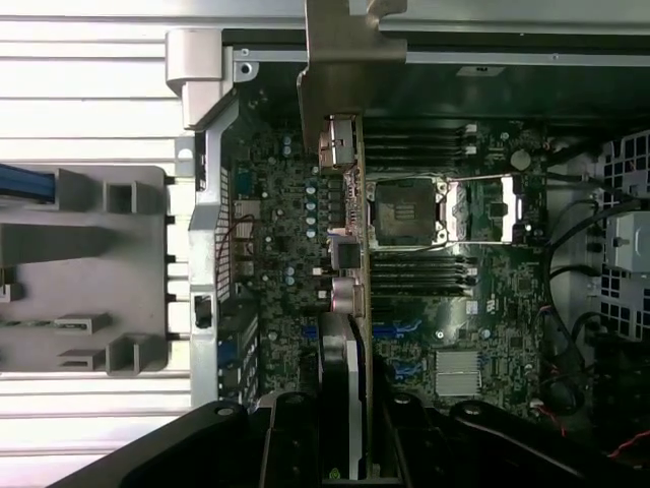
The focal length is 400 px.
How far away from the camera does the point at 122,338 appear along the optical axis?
1.275ft

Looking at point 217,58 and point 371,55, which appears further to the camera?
point 217,58

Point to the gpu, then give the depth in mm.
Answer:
(344, 386), 120 mm

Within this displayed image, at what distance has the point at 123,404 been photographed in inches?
16.23

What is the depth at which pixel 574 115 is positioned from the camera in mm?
375

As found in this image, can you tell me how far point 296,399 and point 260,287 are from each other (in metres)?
0.29

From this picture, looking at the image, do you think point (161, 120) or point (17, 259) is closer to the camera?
point (17, 259)

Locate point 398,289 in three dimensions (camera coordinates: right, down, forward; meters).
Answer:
(0.073, 0.040, 0.391)

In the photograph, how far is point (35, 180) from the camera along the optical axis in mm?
337

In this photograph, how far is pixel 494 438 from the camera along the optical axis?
0.299 feet

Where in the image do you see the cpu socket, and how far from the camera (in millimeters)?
(407, 207), 388 millimeters

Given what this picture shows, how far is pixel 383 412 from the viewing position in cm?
10.6

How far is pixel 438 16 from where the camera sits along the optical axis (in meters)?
0.40

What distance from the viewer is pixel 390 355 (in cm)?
39.5

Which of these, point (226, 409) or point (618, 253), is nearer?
point (226, 409)

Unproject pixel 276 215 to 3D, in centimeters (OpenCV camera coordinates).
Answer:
(-4.6, -3.2, 38.5)

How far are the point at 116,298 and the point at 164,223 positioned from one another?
90 mm

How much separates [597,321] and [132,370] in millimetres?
462

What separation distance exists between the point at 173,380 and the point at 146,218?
0.17m

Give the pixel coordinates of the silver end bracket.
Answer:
(339, 62)
